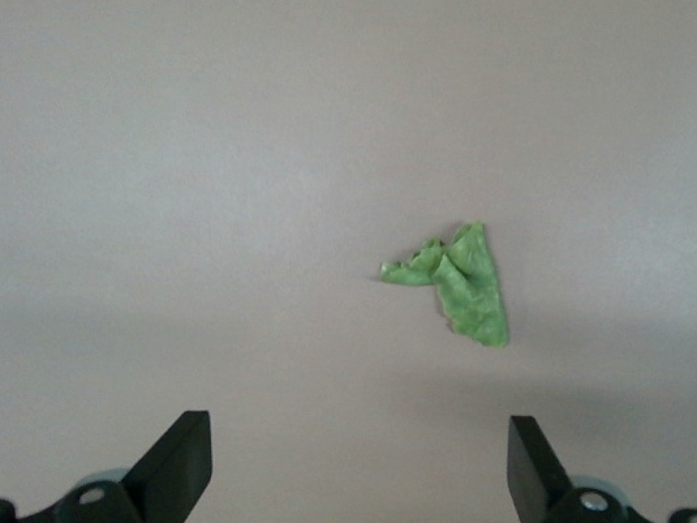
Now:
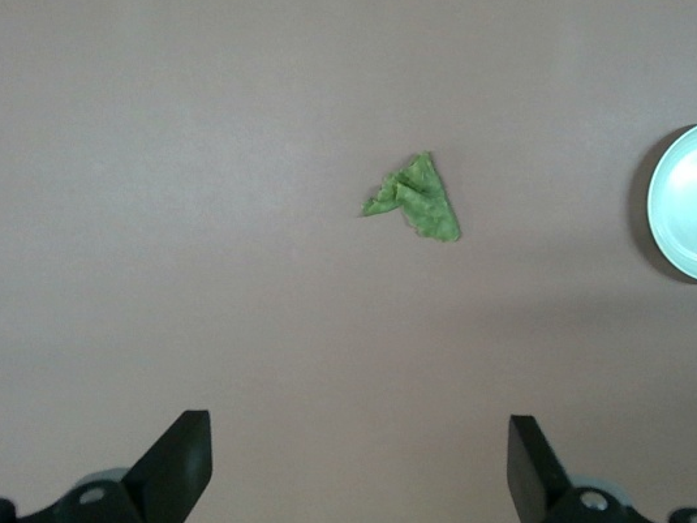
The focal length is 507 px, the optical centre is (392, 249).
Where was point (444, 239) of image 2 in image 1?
[486, 342]
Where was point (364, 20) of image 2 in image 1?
[437, 35]
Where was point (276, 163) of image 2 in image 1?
[282, 193]
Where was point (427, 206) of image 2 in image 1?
[473, 298]
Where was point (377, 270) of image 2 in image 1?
[384, 364]
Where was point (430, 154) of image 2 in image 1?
[485, 227]
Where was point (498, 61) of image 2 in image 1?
[601, 123]
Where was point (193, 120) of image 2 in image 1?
[188, 115]
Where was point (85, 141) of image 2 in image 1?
[43, 112]
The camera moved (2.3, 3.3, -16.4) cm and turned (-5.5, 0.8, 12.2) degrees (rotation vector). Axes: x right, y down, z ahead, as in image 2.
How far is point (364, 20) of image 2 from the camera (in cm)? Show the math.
Same point in image 1: (437, 35)
Lens distortion: small
Corrected for the turn = (437, 35) rotated by (5.5, -0.8, -12.2) degrees = (378, -29)
Parallax in y = -29 - 20 = -49 px
Pixels from centre = -29 - 249 = -278 px
Depth = (focal length * move down - pixels from centre * move ahead) / parallax = (507 * 3.3 - (-278) * (-16.4)) / (-49) = (1673.1 - 4559.2) / (-49) = -2886.1 / (-49) = 58.9 cm
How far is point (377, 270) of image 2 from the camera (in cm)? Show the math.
Same point in image 1: (384, 364)
Lens distortion: small
Corrected for the turn = (384, 364) rotated by (5.5, -0.8, -12.2) degrees = (396, 314)
Parallax in y = 314 - 270 = 44 px
Pixels from centre = 314 - 249 = 65 px
Depth = (focal length * move down - pixels from centre * move ahead) / parallax = (507 * 3.3 - 65 * (-16.4)) / 44 = (1673.1 - (-1066)) / 44 = 2739.1 / 44 = 62.3 cm
